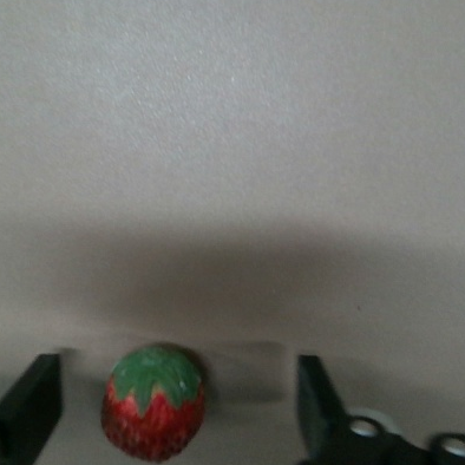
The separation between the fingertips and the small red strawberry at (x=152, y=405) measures 0.03 metres.
